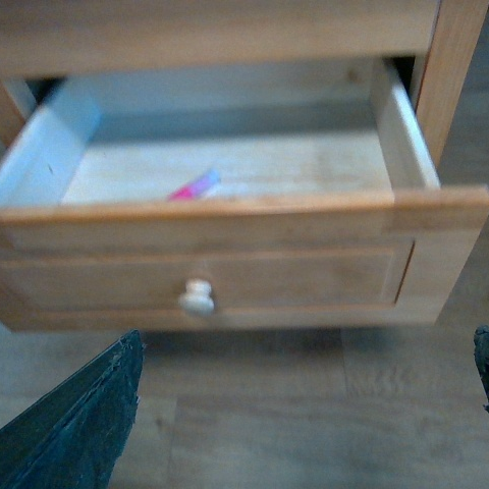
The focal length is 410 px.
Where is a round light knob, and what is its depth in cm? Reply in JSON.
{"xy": [198, 295], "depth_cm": 30.4}
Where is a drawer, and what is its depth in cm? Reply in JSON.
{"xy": [249, 218], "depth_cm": 25.2}
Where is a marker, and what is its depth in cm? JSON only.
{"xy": [195, 185], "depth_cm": 39.5}
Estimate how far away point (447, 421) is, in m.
0.53
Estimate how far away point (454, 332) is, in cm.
59.8
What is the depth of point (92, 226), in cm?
26.2
